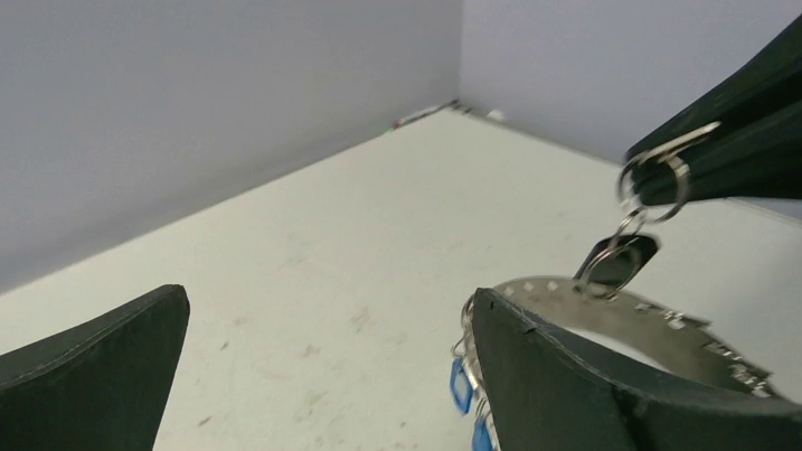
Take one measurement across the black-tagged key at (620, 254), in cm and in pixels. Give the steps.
Actual size ≈ 2.6 cm
Edge pixels: (593, 282), (641, 234)
Apparent size = sqrt((641 - 593)^2 + (282 - 234)^2) = 68 px
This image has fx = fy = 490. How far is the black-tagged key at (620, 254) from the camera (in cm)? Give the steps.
Depth = focal length * actual size / apparent size = 490 * 2.6 / 68 = 18.7 cm
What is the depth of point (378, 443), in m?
0.424
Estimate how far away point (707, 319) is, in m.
0.502
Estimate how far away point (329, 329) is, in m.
0.537
